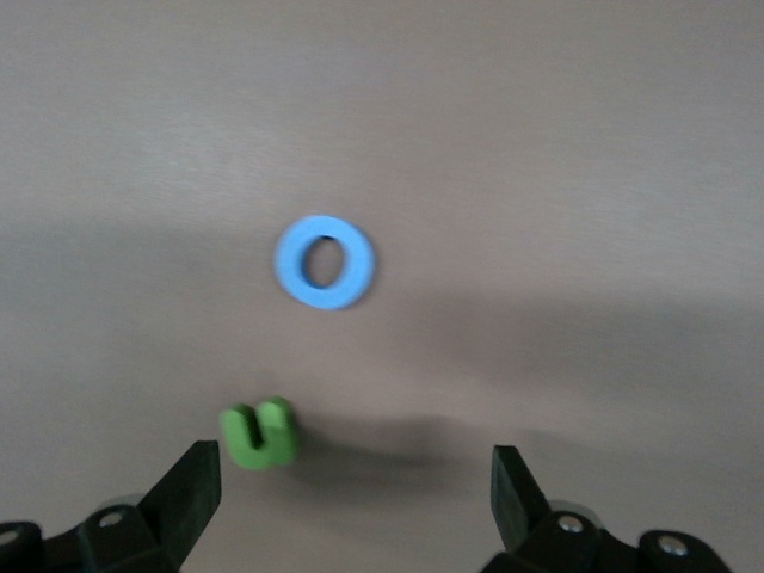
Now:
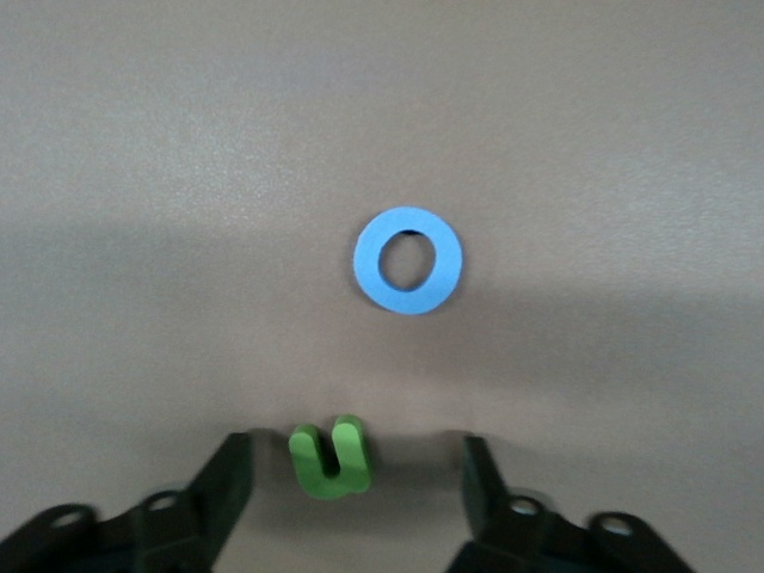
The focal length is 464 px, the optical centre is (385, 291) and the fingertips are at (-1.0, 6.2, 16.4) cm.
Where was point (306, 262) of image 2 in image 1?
[237, 261]
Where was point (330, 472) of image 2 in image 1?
[257, 445]
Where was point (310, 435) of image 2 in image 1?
[240, 412]
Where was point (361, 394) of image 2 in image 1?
[287, 379]
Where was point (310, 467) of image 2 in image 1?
[238, 440]
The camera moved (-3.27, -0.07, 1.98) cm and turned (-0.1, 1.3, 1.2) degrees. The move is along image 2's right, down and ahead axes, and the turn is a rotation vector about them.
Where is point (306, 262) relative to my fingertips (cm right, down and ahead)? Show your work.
Same point in image 1: (237, 261)
Lens distortion: small
Corrected for the turn = (237, 261) rotated by (0.1, -1.3, -1.2) degrees = (225, 263)
Shift in x = 225 - 306 = -81 px
Pixels from centre = 225 - 385 = -160 px
Depth = (focal length · move right - pixels from centre · move ahead) / shift = (464 · (-3.27) - (-160) · 1.98) / (-81) = (-1517.28 - (-316.8)) / (-81) = -1200.48 / (-81) = 14.8 cm
Right of the camera = (x - centre x) · depth / focal length = (306 - 385) · 14.8 / 464 = -2.5 cm
Down from the camera = (y - centre y) · depth / focal length = (262 - 291) · 14.8 / 464 = -0.9 cm
From the fingertips = (right, down, depth) - fingertips = (-2.5, -0.9, 14.8) - (-1.0, 6.2, 16.4) = (-1.5, -7.1, -1.6) cm
If I closed now, would that point be between the fingertips? no
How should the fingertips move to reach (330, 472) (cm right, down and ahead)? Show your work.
Same point in image 1: (257, 445)
Lens distortion: small
Corrected for the turn = (257, 445) rotated by (0.1, -1.3, -1.2) degrees = (249, 448)
Shift in x = 249 - 330 = -81 px
Pixels from centre = 249 - 385 = -136 px
Depth = (focal length · move right - pixels from centre · move ahead) / shift = (464 · (-3.27) - (-136) · 1.98) / (-81) = (-1517.28 - (-269.28)) / (-81) = -1248 / (-81) = 15.4 cm
Right of the camera = (x - centre x) · depth / focal length = (330 - 385) · 15.4 / 464 = -1.8 cm
Down from the camera = (y - centre y) · depth / focal length = (472 - 291) · 15.4 / 464 = 6.0 cm
From the fingertips = (right, down, depth) - fingertips = (-1.8, 6.0, 15.4) - (-1.0, 6.2, 16.4) = (-0.8, -0.2, -1.0) cm
If I closed now, would that point be between the fingertips? yes
